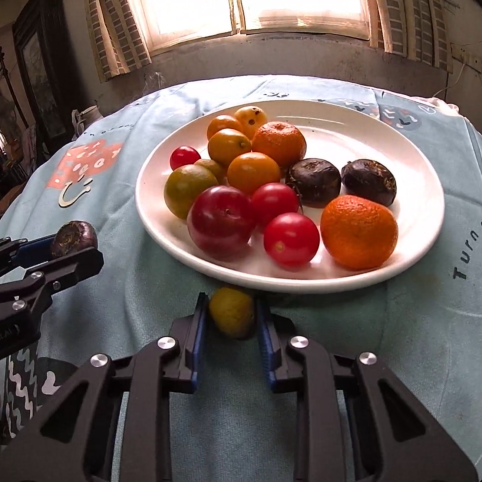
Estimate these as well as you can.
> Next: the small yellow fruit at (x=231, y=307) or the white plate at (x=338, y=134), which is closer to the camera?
small yellow fruit
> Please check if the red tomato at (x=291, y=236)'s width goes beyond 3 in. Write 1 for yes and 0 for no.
0
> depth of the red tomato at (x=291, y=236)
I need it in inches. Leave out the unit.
4.4
